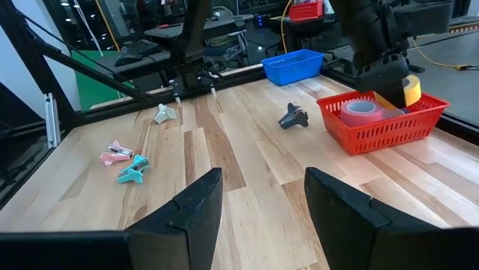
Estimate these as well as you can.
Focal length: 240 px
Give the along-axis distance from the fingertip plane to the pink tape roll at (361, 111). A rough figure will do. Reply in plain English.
Measured along the approach axis, the fingertips are short of the pink tape roll at (361, 111) by 28 centimeters.

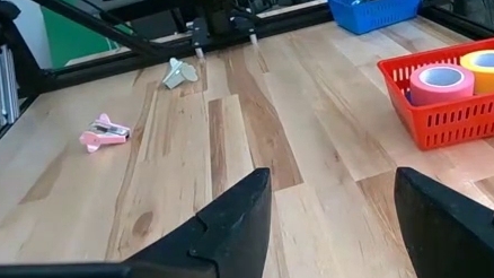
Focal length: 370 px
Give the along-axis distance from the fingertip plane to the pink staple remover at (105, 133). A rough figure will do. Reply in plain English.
Measured along the approach axis, the fingertips are short of the pink staple remover at (105, 133) by 34 centimeters.

